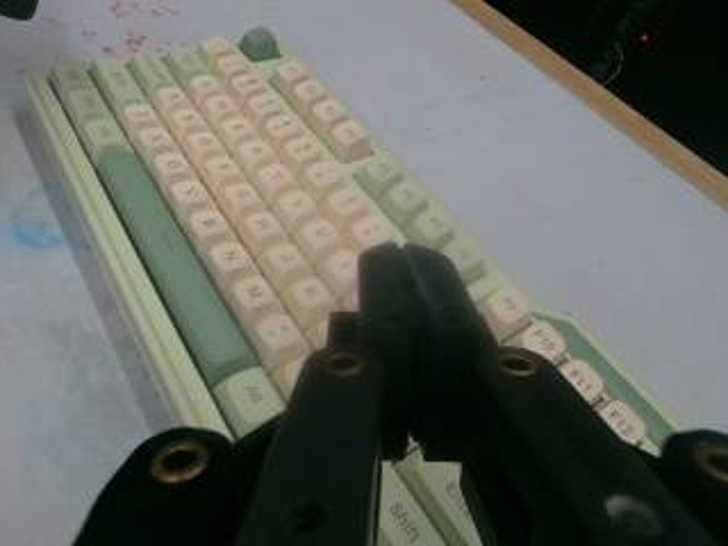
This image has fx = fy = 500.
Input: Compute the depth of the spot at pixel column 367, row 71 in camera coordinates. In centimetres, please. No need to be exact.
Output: 37 centimetres.
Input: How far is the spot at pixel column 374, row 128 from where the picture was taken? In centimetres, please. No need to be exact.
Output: 32 centimetres.
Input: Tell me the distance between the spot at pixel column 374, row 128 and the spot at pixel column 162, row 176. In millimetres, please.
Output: 155 millimetres.
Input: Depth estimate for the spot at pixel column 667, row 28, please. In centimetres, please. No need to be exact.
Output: 159 centimetres.
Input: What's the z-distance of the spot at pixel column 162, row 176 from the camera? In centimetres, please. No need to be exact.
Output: 21 centimetres.
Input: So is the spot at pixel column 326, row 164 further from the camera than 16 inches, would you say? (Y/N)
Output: N.
